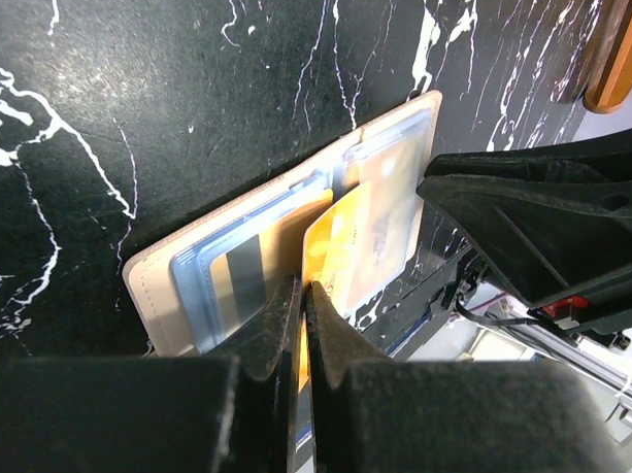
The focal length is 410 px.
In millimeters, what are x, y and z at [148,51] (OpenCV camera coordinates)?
(-36, -40, 85)

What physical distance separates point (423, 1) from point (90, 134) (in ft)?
0.425

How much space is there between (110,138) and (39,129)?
14 millimetres

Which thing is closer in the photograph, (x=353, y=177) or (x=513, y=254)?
(x=353, y=177)

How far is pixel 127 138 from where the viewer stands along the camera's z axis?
0.090 metres

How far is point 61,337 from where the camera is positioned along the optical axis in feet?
0.331

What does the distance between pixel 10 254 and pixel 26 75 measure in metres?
0.037

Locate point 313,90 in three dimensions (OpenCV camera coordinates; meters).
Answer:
(-0.001, -0.047, 0.129)

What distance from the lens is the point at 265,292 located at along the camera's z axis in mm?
151

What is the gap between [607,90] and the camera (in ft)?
1.476

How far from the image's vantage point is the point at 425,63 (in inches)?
6.83

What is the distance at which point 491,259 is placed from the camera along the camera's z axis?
0.198 meters

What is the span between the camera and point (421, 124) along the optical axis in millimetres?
188

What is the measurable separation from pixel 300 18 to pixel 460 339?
669 mm

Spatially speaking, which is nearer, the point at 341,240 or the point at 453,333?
the point at 341,240

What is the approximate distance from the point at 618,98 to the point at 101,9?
56.5cm

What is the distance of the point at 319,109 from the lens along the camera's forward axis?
0.445 feet

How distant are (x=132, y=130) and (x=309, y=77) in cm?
5.9

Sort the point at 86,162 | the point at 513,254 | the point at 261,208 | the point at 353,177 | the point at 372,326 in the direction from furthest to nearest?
the point at 372,326 → the point at 513,254 → the point at 353,177 → the point at 261,208 → the point at 86,162

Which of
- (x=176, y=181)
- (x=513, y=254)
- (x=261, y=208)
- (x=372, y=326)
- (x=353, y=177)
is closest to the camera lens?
(x=176, y=181)

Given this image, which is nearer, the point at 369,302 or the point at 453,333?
the point at 369,302

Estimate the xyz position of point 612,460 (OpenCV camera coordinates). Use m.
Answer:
(0.022, 0.016, 0.029)

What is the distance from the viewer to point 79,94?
0.257 ft
